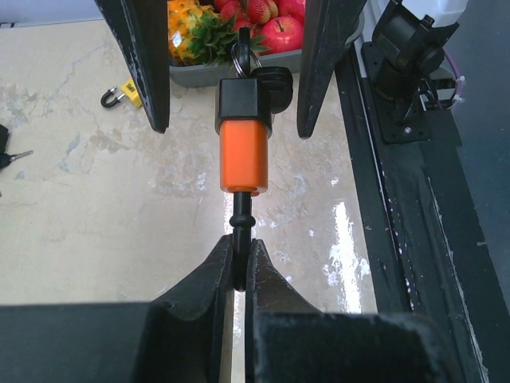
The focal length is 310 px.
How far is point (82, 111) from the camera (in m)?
0.530
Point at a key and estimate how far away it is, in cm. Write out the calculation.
Location: (276, 77)
Edge pixels: (266, 67), (288, 105)
Size in pixels = √((288 − 266)² + (105 − 67)²) = 44 px
Actual size ≈ 1.9 cm
Distance = focal length × actual size / size in pixels = 310 × 1.9 / 44 = 13.4 cm
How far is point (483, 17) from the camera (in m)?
0.541
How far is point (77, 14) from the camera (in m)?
0.629
